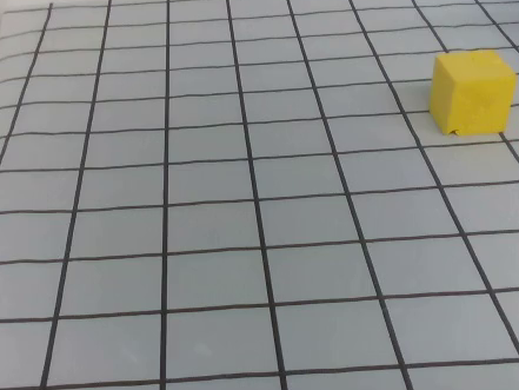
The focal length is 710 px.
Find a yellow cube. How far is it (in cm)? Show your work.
Location: (474, 91)
Edges: (473, 51), (473, 134)
Apparent size = 134 - 51 = 83 px
True size ≈ 5.1 cm
Distance = focal length × true size / apparent size = 710 × 5.1 / 83 = 43.6 cm
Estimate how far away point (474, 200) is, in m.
0.40
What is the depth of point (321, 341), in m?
0.32
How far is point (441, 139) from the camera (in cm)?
44.7
